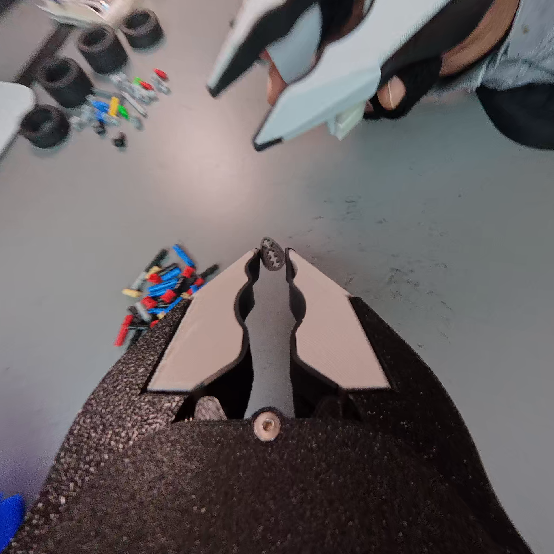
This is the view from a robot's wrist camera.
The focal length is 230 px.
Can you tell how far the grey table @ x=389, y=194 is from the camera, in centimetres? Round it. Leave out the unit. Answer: 19
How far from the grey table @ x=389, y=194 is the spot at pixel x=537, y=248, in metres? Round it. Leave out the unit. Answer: 0.11
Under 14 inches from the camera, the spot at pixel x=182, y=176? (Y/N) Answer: Y
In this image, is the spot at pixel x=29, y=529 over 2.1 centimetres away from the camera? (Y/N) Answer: Y
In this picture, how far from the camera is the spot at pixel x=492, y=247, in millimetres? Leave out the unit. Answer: 176
